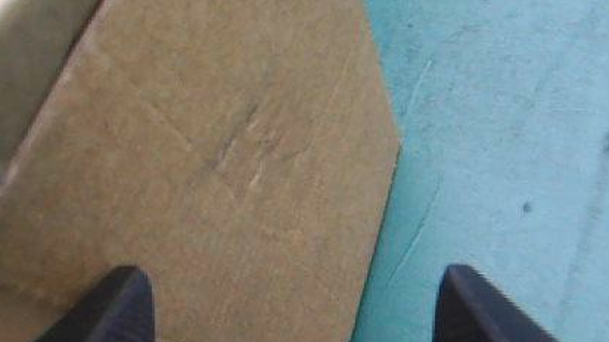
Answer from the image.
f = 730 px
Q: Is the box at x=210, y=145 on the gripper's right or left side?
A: left
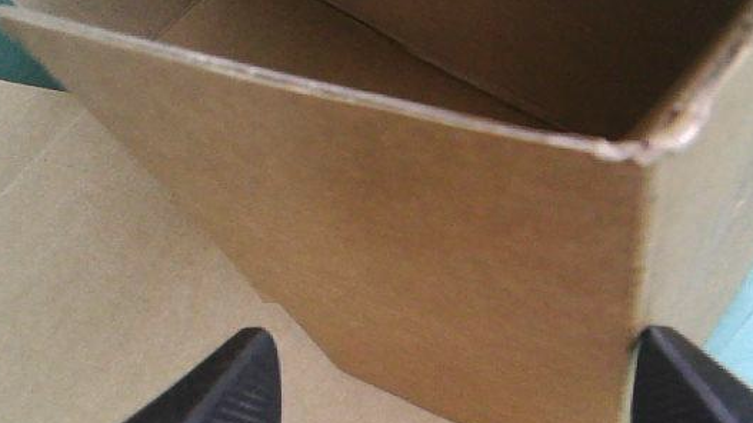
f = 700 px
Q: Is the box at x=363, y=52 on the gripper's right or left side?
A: left
